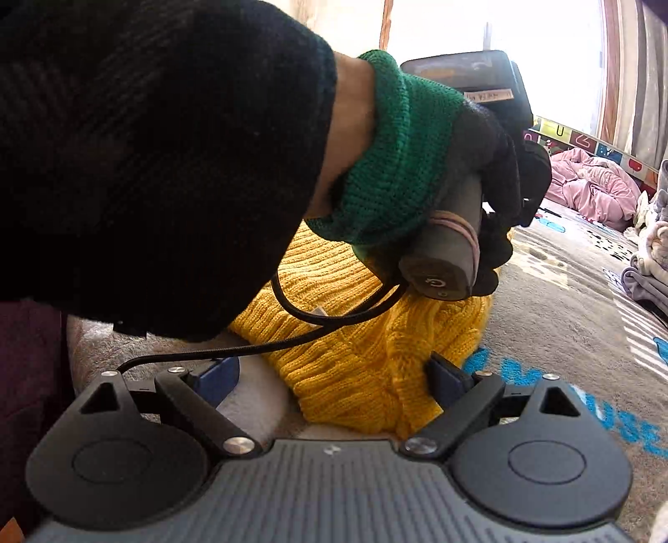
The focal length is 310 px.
What is the distance between the camera and pixel (438, 359) in centimetres?
13.1
Let me know the depth of pixel (524, 53). [centimetres]
119.4
Pixel (532, 65) vs pixel (350, 102): is the first one farther from the camera?
yes
How far off is pixel (536, 445) from whoever took this picture in centimetres?
4.8
